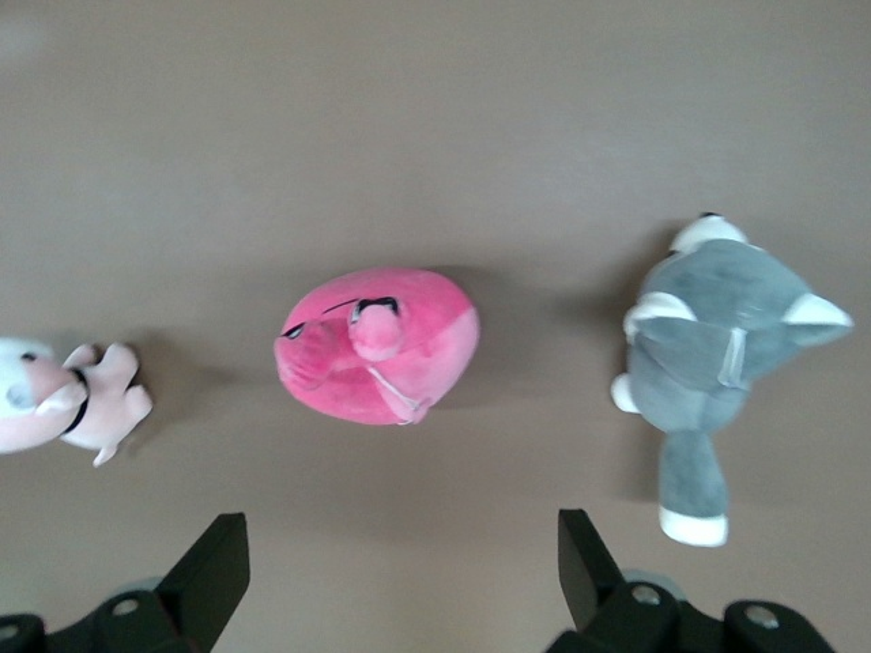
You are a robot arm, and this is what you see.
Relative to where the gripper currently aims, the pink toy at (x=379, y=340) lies 3.0 cm to the left and 2.6 cm up.
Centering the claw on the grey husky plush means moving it 21.1 cm to the right and 4.6 cm up.
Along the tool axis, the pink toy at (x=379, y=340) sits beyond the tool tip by 21.9 cm.
